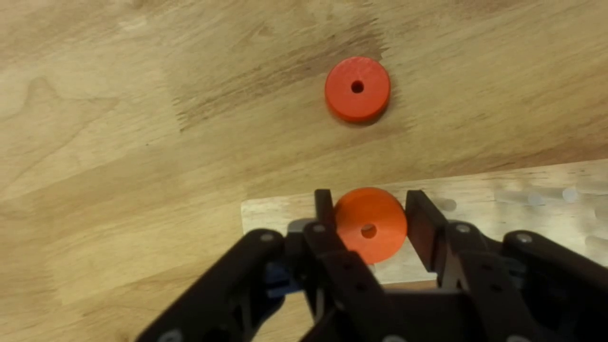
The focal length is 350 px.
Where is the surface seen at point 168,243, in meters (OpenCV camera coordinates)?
(-0.085, 0.044, 0.216)

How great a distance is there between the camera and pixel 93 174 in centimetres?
22.4

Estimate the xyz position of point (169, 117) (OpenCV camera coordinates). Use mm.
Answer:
(-85, -35, 219)

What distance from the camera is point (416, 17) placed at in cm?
20.5

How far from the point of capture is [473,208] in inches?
7.68

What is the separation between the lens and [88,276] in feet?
0.72

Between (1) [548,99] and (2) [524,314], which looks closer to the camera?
(2) [524,314]

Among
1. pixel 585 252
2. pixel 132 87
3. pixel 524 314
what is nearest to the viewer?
pixel 524 314

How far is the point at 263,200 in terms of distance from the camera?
21.0 cm

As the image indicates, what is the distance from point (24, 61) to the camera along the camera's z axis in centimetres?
23.3

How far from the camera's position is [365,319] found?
0.07 meters

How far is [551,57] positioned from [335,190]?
14.1 cm

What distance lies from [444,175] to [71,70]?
245 millimetres

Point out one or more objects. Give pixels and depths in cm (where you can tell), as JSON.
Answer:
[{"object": "wooden stand", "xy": [275, 209], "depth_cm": 20.9}, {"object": "orange ring", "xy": [372, 238]}]

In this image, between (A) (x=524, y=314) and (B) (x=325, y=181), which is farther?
(B) (x=325, y=181)

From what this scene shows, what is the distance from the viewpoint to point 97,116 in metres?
0.23

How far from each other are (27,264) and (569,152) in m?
0.33

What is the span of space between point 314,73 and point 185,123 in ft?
0.28
